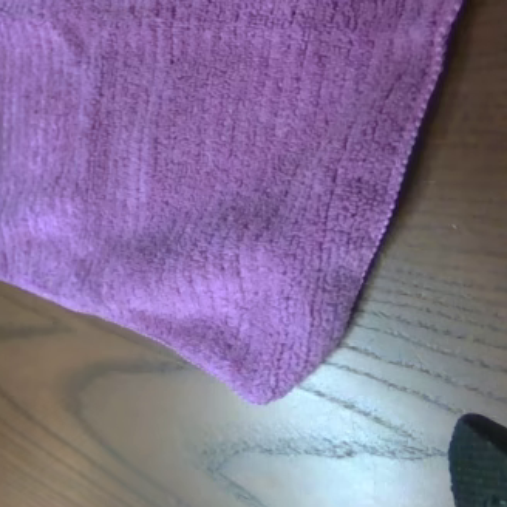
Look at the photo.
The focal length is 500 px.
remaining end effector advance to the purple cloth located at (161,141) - 5.8 inches
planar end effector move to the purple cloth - left 0.6 inches, up 1.4 inches
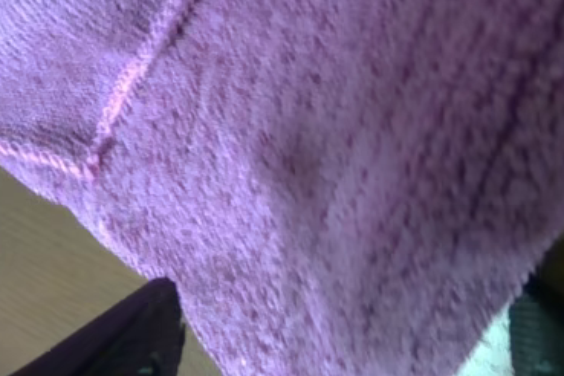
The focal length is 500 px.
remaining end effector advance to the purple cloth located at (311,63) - 1.0 inches
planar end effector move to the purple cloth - left 0.2 inches, up 1.7 inches
